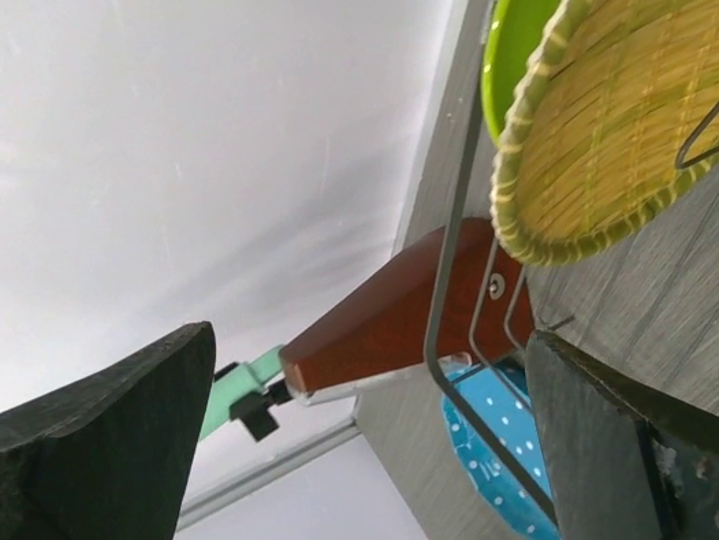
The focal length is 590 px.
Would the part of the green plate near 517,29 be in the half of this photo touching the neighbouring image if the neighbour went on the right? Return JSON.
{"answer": "yes"}

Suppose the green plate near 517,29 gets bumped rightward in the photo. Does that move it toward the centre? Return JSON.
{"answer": "no"}

